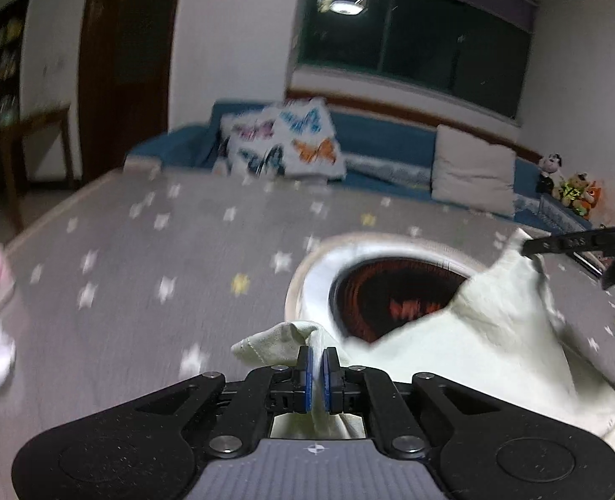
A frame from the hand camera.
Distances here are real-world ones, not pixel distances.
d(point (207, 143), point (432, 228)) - 1.59 m
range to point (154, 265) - 0.32 m
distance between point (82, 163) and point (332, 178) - 2.11 m
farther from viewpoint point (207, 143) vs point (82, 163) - point (82, 163)
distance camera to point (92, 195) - 0.48 m
